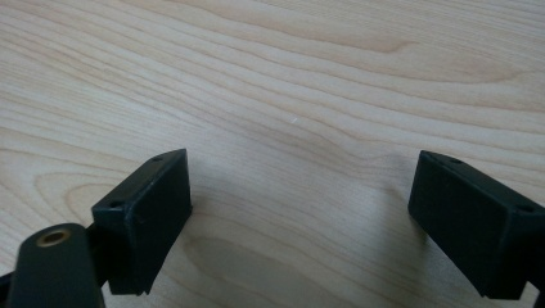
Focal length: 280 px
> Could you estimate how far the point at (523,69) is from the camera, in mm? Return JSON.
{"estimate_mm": 131}
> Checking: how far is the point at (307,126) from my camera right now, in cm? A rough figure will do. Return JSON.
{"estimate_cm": 12}
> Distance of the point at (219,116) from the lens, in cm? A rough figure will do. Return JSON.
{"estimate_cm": 12}
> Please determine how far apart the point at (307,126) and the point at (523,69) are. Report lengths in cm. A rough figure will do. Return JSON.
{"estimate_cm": 11}
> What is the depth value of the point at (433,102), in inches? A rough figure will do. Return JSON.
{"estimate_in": 5}
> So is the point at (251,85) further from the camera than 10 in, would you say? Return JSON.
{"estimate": false}
